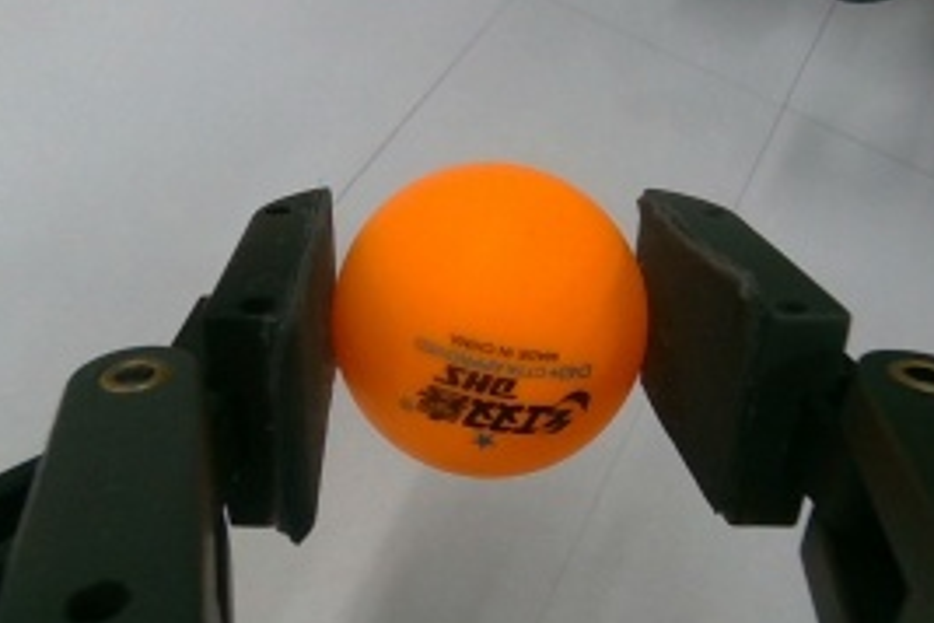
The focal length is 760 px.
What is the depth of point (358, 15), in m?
0.236
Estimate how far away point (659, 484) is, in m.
0.170
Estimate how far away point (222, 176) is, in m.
0.200
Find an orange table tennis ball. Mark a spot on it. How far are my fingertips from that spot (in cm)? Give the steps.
Where the fingertips would meet: at (470, 285), depth ~ 10.8 cm
Orange table tennis ball: at (491, 309), depth ~ 7.4 cm
Ahead = object depth - fingertip depth = 7.4 - 10.8 = -3.4 cm
Right of the fingertips ~ 0.1 cm
Down from the fingertips ~ 0.4 cm
Straight-line distance = sqrt(ahead**2 + right**2 + down**2) = sqrt((-3.4)**2 + 0.1**2 + 0.4**2) = 3.4 cm
